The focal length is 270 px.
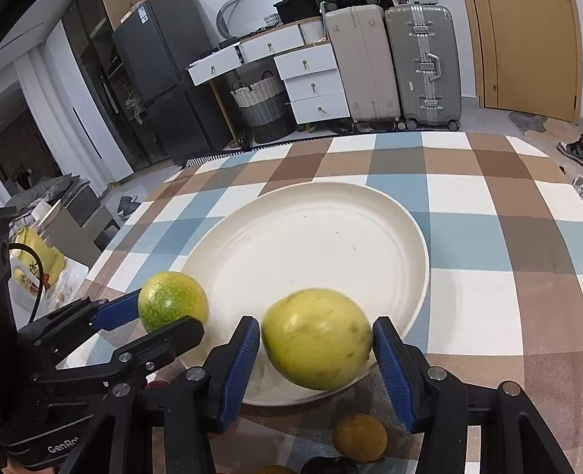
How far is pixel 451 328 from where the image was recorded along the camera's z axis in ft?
0.461

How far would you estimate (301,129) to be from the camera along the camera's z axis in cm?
185.4

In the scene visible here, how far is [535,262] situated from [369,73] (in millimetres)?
1539

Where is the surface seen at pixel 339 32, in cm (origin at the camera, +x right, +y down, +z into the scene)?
(23.7, -117.7, 116.0)

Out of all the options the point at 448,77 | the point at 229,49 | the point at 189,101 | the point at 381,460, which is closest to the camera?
the point at 381,460

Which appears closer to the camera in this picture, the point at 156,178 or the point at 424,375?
the point at 424,375

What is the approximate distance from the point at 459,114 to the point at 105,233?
2533 mm

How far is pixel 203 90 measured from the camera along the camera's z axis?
1791 mm

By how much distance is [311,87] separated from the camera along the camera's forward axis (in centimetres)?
150.1

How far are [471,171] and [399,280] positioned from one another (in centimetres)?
18.4

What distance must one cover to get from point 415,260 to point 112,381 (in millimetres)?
191

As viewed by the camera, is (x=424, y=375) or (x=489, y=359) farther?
(x=489, y=359)

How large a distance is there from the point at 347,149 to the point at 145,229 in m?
0.346

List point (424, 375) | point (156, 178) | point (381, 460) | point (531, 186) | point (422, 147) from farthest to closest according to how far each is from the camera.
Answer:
point (156, 178) → point (422, 147) → point (531, 186) → point (381, 460) → point (424, 375)

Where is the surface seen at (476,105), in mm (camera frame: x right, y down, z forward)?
(1390, -1071, 1490)

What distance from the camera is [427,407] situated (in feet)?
0.192

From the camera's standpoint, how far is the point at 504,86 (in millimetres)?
1275

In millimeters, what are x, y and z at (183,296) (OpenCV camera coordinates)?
(-64, 34, 144)

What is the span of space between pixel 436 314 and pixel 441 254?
0.055 metres

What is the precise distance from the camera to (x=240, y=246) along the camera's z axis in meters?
0.260

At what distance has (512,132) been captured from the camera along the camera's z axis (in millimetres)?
1142

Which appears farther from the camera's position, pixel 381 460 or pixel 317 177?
pixel 317 177

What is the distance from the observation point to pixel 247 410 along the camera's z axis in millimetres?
146
